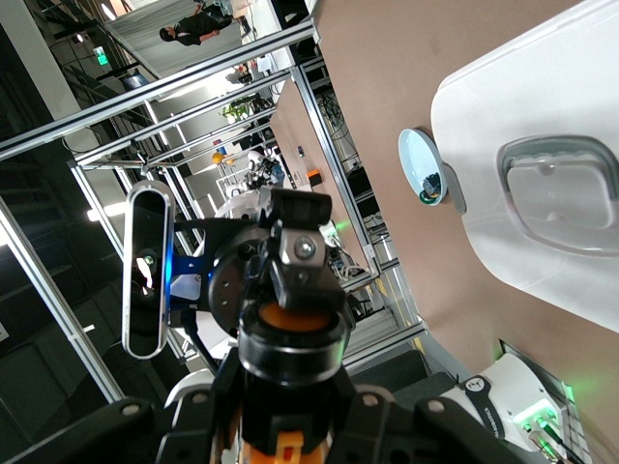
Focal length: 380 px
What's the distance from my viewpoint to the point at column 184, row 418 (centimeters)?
Approx. 10.8 cm.
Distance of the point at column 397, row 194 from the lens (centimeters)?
Approx. 114.1 cm.
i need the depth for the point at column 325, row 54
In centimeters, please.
Approx. 123.0 cm.
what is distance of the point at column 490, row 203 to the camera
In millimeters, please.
Approx. 382 mm.
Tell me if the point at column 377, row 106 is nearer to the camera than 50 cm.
No.
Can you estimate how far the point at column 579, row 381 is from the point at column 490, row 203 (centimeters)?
Approx. 48.5 cm.
